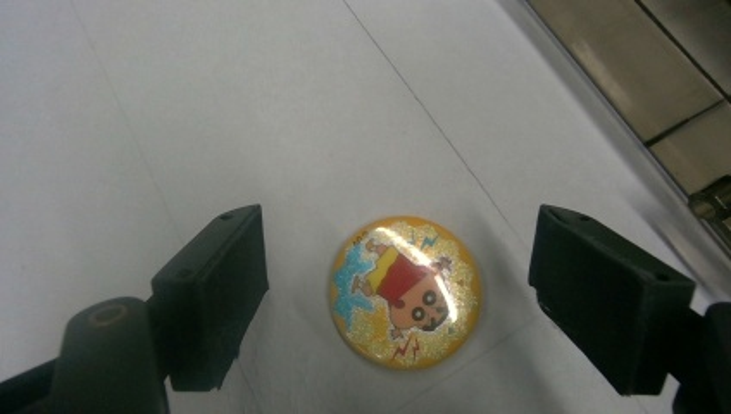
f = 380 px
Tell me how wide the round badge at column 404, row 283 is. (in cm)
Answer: 4.4 centimetres
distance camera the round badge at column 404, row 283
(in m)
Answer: 0.108 metres
